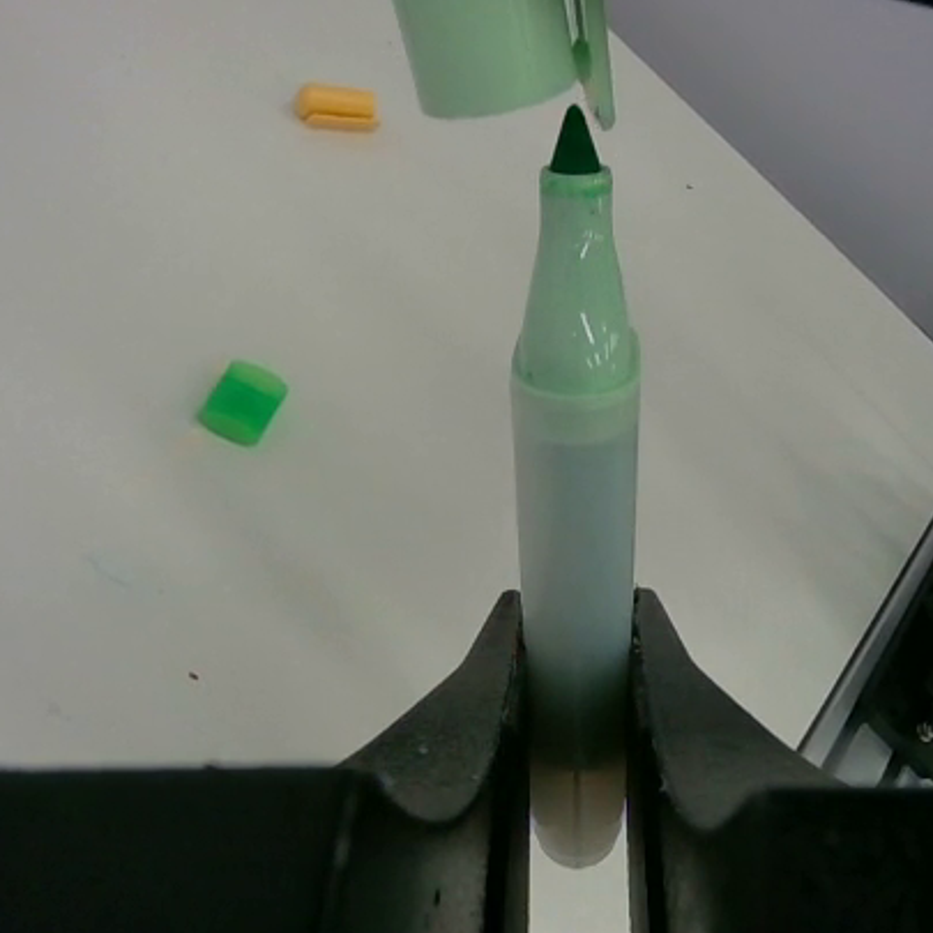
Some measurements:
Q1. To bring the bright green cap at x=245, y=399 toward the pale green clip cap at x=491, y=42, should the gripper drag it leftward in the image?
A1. no

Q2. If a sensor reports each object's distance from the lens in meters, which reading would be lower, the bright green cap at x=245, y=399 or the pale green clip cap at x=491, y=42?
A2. the pale green clip cap

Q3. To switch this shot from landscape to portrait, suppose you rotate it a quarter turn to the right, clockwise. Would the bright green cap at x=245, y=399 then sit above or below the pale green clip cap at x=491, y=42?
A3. above

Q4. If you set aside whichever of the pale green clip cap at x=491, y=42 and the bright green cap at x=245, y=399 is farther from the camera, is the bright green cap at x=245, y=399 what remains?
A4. no

